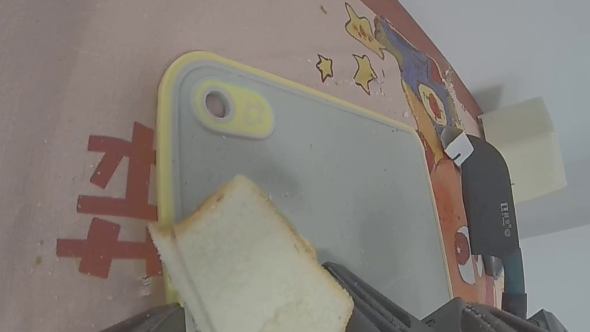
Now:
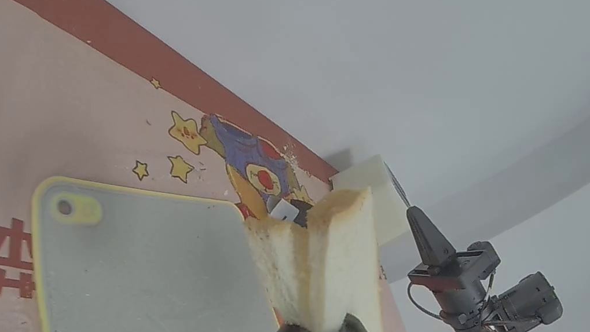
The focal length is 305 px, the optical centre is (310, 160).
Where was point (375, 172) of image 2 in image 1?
[538, 118]
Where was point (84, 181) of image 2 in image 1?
[247, 68]
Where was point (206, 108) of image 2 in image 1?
[376, 8]
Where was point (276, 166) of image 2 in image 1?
[441, 92]
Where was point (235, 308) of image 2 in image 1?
[418, 272]
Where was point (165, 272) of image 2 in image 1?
[353, 219]
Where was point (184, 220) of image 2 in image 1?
[371, 145]
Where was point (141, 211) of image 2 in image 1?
[324, 125]
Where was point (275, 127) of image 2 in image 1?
[435, 48]
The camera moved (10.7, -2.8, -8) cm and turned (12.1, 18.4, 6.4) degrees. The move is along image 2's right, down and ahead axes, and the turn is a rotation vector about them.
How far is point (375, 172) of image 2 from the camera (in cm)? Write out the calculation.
In image 1: (538, 118)
Lens distortion: too large to triangulate
Depth ≈ 74.2 cm
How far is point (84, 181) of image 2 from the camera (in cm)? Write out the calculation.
In image 1: (247, 68)
Lens distortion: too large to triangulate
Depth ≈ 22.1 cm
